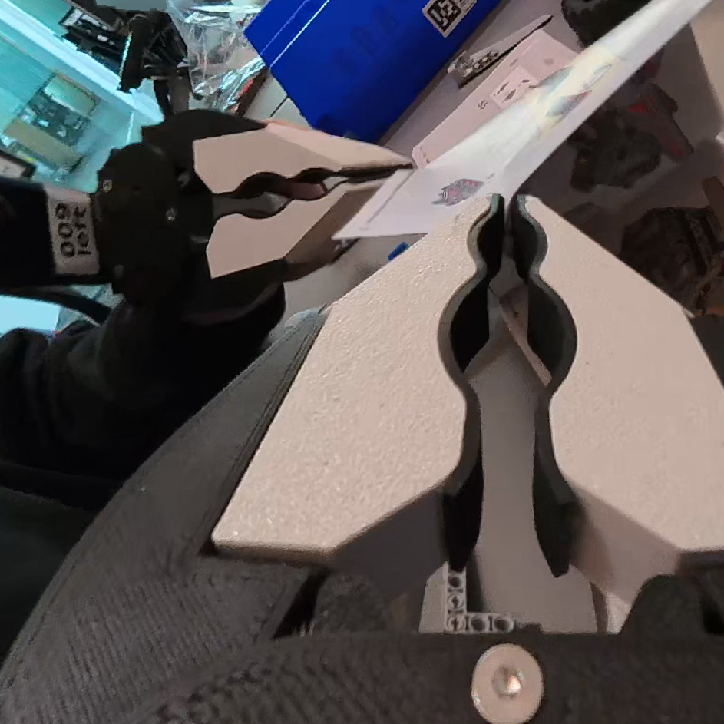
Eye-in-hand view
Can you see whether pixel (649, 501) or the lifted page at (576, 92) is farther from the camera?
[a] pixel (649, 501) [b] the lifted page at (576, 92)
[b]
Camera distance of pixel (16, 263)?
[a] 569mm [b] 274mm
[b]
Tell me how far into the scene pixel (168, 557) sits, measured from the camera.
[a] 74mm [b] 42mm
[a]
